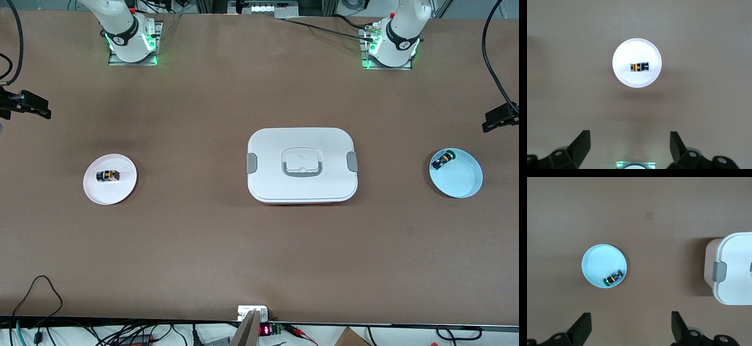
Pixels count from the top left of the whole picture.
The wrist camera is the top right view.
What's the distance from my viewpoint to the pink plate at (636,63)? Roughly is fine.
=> It's about 52 centimeters away.
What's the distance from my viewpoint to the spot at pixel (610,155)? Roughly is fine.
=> It's about 64 centimeters away.
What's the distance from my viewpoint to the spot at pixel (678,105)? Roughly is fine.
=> It's about 58 centimeters away.
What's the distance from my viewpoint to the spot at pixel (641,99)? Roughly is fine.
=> It's about 57 centimeters away.
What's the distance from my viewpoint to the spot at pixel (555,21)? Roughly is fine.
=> It's about 49 centimeters away.
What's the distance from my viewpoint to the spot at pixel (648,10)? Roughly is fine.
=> It's about 48 centimeters away.
